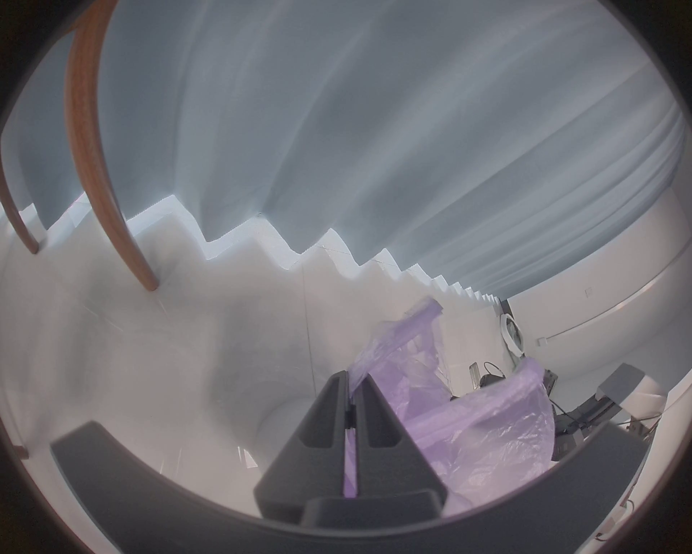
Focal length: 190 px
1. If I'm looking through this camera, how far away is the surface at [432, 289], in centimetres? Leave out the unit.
82.1
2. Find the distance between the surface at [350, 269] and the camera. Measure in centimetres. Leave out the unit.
57.6
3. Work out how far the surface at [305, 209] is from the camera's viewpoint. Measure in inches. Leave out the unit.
14.1
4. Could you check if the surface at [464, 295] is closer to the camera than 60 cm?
no
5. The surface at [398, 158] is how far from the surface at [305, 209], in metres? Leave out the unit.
0.224
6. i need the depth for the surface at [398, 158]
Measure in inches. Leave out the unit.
13.6
